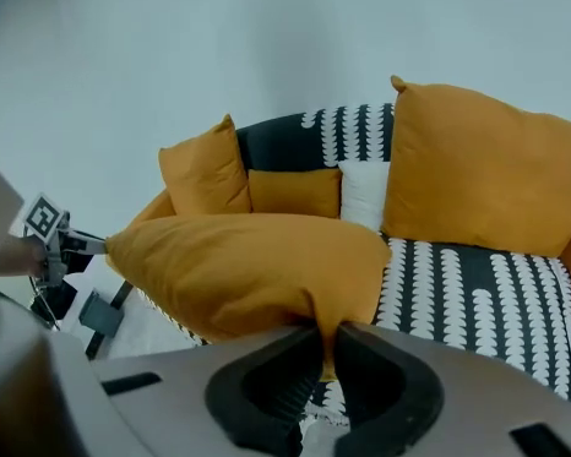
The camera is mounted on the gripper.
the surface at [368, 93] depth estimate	16.3 inches
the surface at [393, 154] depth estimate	13.1 inches
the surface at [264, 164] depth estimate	25.7 inches
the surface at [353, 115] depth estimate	17.1 inches
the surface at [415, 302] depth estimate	11.5 inches
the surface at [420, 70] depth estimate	11.7 inches
